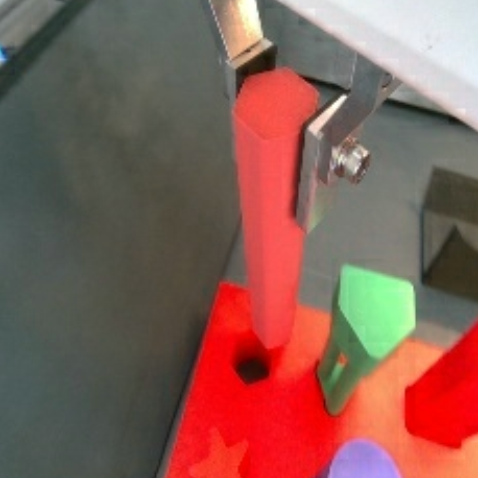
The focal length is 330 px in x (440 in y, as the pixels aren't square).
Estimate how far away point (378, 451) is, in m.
0.14
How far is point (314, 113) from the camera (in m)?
0.12
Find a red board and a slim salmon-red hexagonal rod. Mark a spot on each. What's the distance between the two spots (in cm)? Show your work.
Red board: pixel (289, 431), depth ≈ 23.9 cm
Slim salmon-red hexagonal rod: pixel (272, 111), depth ≈ 12.4 cm
Offset in the image plane ≈ 14.2 cm
Depth offset = 23.9 − 12.4 = 11.5 cm
Distance = √(offset in the image plane² + depth offset²) = √(14.2² + 11.5²) = 18.3 cm
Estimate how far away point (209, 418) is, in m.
0.24
